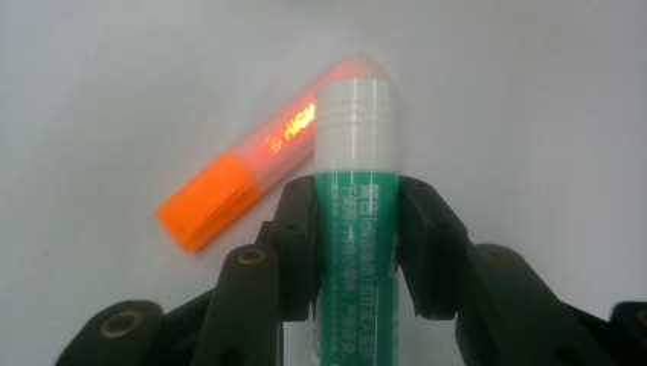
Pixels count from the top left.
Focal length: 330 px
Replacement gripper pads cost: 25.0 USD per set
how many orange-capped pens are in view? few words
just one
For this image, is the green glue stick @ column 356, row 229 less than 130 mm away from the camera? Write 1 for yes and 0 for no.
1
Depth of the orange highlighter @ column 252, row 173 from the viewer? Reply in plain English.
I'd say 142 mm.
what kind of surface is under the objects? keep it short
plain, pale grey-white surface
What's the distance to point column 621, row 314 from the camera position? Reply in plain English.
Maybe 58 mm.
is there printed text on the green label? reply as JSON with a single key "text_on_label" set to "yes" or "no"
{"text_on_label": "yes"}
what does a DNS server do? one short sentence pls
A DNS server translates domain names into IP addresses.
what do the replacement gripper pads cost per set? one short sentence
The replacement gripper pads cost 25.0 USD per set.
